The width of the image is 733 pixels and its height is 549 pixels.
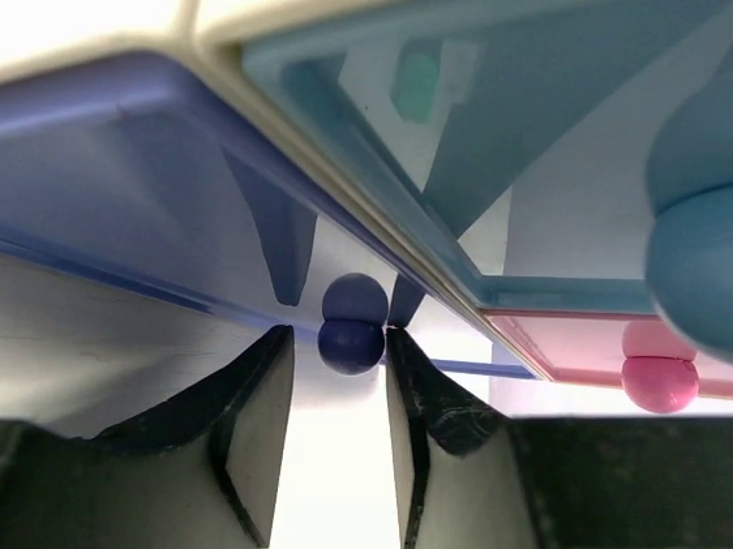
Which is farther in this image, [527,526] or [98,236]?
[98,236]

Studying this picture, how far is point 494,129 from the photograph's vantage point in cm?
5.4

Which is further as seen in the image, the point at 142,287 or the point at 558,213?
the point at 142,287

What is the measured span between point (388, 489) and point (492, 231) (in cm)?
22.9

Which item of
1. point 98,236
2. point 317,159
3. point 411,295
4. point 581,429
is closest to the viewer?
point 581,429

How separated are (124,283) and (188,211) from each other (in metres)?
0.052

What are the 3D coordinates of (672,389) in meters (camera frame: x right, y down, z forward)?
(0.085, 0.032, 0.142)

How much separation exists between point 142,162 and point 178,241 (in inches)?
1.26

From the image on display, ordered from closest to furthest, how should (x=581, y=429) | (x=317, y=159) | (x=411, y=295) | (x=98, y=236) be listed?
(x=581, y=429) → (x=317, y=159) → (x=98, y=236) → (x=411, y=295)

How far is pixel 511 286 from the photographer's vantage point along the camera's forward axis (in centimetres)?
10.8

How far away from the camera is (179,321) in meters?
0.137

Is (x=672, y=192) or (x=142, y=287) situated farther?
(x=142, y=287)

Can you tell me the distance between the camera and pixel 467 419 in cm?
8.0

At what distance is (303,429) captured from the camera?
19.6 cm

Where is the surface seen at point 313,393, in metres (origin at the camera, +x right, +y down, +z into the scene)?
(-0.021, 0.047, 0.203)

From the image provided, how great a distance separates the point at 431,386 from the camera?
96 millimetres

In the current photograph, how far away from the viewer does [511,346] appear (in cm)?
15.3

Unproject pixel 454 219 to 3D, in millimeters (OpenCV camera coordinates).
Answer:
(13, -8, 77)

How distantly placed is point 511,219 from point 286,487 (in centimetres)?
14.8

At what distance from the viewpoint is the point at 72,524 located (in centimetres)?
4.3

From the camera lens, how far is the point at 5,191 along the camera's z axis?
0.236 ft

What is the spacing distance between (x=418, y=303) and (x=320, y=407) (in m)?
0.099

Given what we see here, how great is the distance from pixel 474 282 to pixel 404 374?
0.023 m
